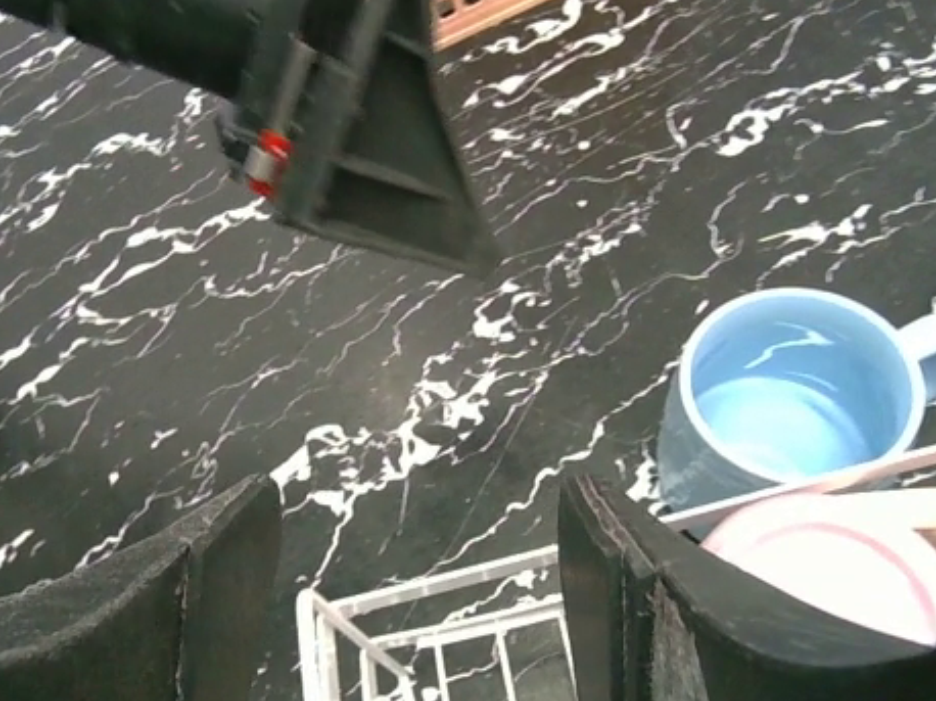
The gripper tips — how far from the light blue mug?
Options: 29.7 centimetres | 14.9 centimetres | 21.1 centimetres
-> 29.7 centimetres
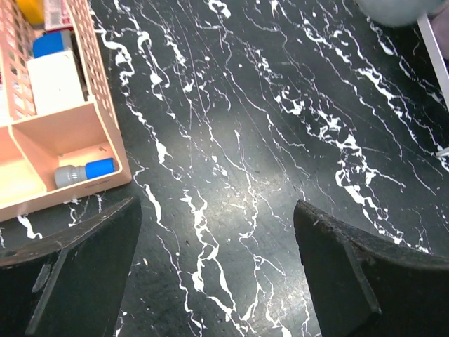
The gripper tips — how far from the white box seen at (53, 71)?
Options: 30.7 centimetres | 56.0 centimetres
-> 30.7 centimetres
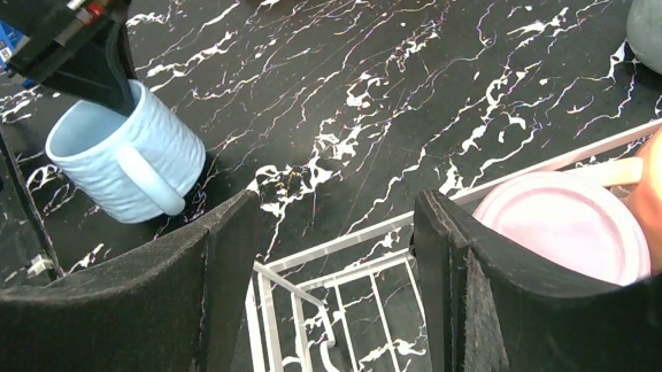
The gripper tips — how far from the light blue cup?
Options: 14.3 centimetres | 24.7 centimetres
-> 24.7 centimetres
